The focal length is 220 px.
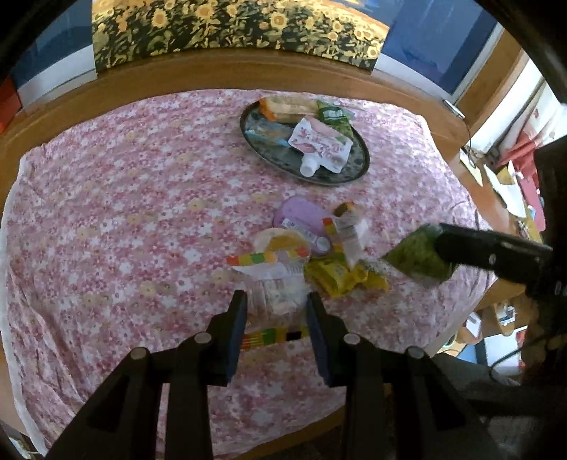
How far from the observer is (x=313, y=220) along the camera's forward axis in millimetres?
191

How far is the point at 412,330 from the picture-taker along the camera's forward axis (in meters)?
0.158

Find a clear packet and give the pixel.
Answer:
[275,297]

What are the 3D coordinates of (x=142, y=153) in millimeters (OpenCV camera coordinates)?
(-153, -103, 204)

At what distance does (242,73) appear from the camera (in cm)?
24.0

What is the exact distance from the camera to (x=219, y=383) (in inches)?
2.59

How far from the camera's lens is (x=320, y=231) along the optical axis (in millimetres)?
187

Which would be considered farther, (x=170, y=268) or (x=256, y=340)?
(x=170, y=268)

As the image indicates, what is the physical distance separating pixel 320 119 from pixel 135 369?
322mm

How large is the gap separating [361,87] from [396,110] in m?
0.112

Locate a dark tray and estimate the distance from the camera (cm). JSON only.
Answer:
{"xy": [262, 155], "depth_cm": 21.7}

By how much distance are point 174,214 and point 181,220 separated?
0.41 inches

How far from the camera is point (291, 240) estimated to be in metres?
0.176

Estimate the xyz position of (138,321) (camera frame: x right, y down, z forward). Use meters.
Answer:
(-0.104, 0.061, 0.133)

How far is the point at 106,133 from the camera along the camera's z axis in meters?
0.198

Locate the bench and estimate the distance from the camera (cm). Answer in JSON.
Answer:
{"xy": [106, 212], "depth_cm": 16.5}

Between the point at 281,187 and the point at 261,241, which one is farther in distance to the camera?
the point at 281,187

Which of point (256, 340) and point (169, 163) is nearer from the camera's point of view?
point (256, 340)

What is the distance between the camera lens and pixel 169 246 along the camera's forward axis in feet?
0.547

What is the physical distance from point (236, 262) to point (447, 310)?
238 mm
